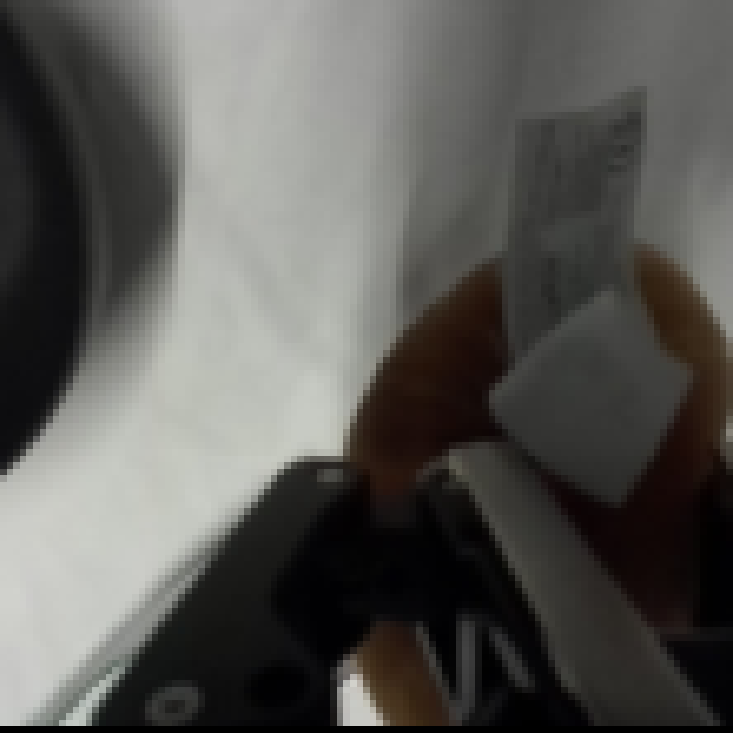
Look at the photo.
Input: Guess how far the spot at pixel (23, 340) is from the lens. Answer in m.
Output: 0.234 meters, roughly.
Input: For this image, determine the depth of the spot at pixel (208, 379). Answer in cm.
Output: Roughly 24.9 centimeters.
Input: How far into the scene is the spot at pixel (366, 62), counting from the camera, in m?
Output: 0.215 meters, roughly.
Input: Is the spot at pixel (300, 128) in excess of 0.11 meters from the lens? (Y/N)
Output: Y
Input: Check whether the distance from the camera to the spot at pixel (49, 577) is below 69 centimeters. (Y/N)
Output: Y
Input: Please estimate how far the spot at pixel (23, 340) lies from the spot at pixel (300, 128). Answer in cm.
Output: That's roughly 9.8 centimeters.
